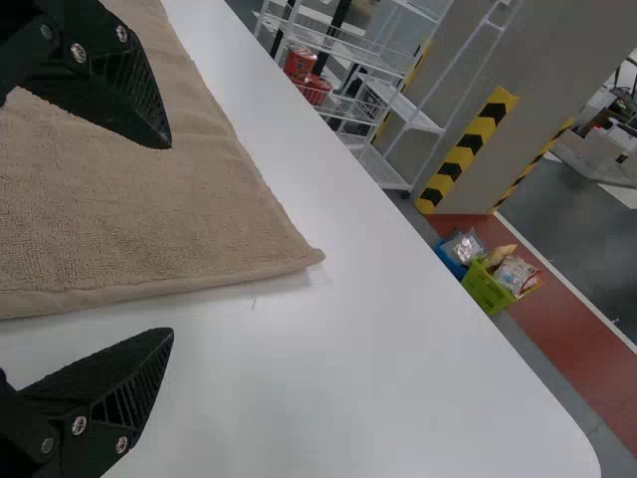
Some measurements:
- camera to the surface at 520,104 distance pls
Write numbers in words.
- Two hundred one centimetres.
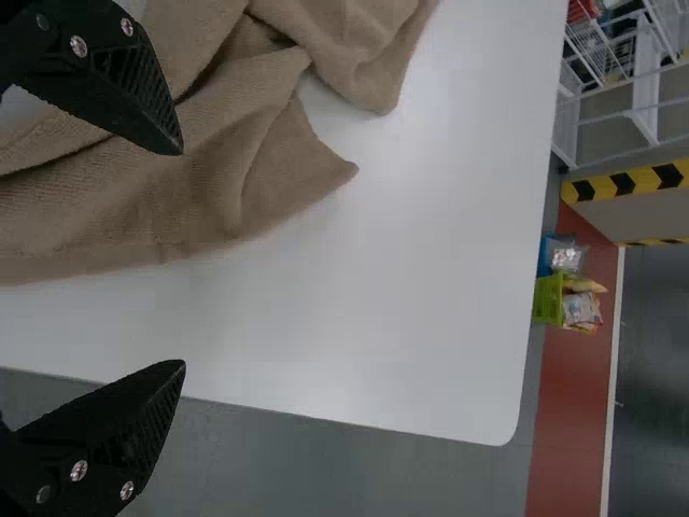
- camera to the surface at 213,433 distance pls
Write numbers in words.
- One hundred ten centimetres.
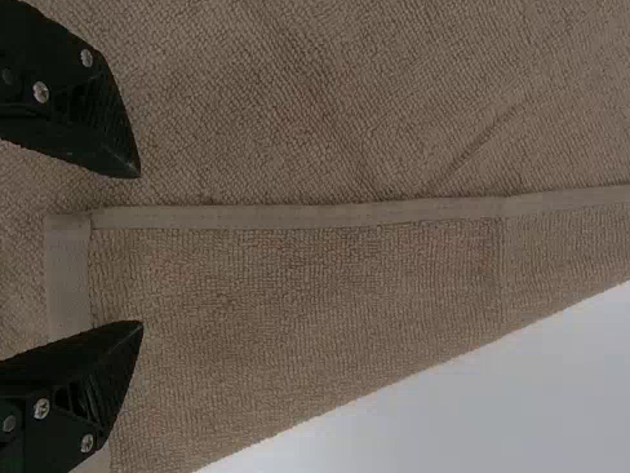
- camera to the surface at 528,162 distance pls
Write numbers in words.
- Twenty-four centimetres.
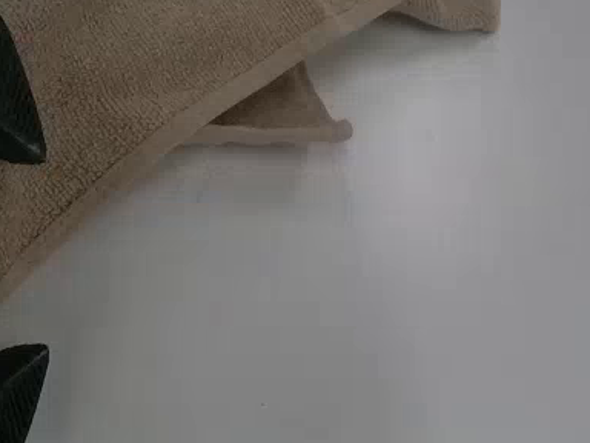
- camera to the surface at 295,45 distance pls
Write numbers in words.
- Twenty-seven centimetres.
